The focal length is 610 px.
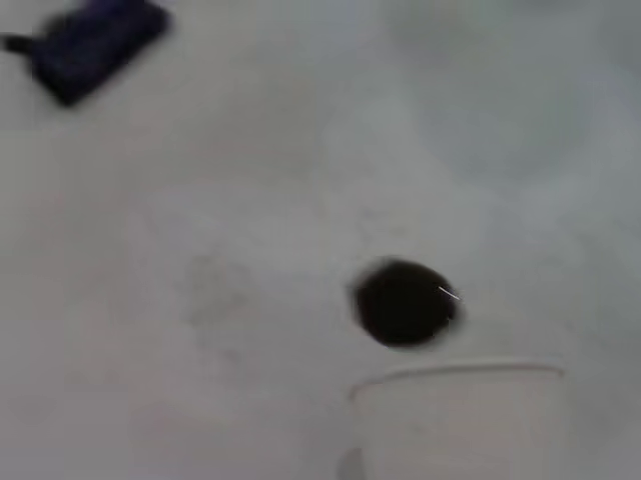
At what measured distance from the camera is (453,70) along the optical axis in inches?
14.35

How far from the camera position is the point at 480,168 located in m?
0.325

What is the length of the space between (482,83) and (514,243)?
0.106 meters

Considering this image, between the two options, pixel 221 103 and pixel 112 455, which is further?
pixel 221 103

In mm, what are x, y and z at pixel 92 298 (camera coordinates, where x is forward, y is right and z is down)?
(356, -128, 33)

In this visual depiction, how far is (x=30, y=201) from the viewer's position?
41.9 cm

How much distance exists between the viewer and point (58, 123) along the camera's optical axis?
1.506 feet

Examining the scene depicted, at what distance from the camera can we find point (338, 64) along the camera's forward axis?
1.315 ft

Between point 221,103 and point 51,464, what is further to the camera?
point 221,103

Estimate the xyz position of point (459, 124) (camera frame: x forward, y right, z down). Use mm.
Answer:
(344, 82, -67)

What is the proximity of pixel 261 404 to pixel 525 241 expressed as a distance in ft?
0.492

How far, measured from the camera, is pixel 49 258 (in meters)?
0.384

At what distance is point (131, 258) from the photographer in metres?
0.364

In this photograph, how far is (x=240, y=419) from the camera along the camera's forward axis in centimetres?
29.3

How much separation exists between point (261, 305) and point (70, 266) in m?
0.135

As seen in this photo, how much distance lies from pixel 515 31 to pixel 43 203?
1.051ft

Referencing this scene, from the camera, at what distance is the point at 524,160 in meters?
0.320

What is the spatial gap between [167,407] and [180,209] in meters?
0.124

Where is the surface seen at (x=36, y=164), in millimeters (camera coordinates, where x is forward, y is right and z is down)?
(440, -198, -56)

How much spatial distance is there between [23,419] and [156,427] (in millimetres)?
78
